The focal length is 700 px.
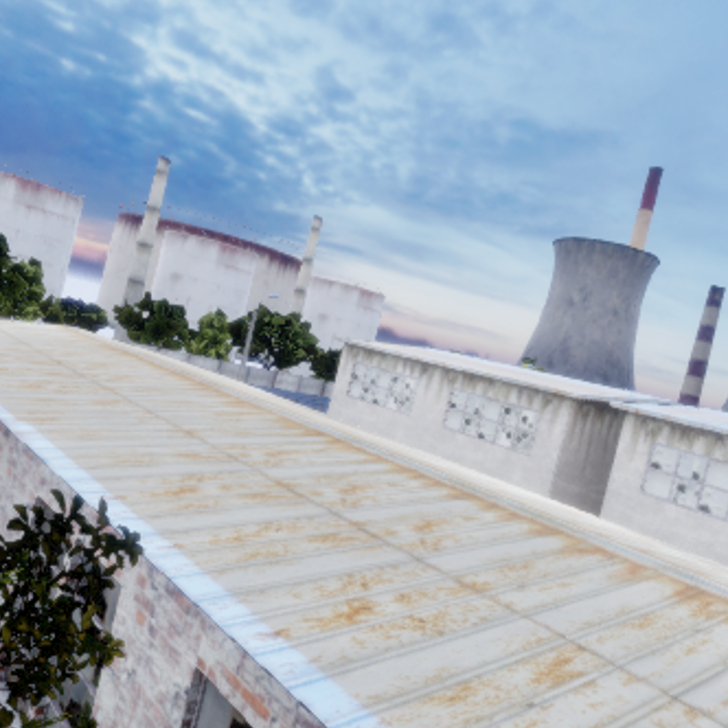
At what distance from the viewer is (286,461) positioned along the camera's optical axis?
12.8 m

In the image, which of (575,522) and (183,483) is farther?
(575,522)

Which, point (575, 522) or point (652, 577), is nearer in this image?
point (652, 577)

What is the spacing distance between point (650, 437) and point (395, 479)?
703 inches

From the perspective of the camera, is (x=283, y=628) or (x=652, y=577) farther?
(x=652, y=577)

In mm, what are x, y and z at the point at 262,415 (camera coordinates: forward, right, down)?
(16781, -2386, 1285)

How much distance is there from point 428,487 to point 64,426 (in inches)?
264

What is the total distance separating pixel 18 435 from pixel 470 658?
8.88 metres

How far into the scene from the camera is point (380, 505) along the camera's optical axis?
10.9 m

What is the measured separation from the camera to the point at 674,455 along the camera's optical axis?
30.7 meters

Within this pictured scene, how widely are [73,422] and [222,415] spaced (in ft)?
11.4

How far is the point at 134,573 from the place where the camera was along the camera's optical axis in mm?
8488

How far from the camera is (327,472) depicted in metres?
12.4

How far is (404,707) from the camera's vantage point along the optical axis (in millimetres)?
5516

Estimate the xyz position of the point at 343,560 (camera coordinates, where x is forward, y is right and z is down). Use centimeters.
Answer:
(842, -24, 239)

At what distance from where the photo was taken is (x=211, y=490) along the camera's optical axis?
1047 centimetres

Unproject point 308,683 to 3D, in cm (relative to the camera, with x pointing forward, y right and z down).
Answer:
(569, -44, 262)

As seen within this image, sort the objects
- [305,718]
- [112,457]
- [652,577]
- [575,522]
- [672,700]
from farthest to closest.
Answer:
[575,522] → [112,457] → [652,577] → [672,700] → [305,718]

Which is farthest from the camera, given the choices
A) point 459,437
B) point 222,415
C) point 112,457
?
point 459,437

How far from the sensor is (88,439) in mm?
12363

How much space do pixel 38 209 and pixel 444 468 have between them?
78.0m

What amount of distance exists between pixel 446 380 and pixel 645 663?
28924 mm

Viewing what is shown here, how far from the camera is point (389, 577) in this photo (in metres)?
8.07
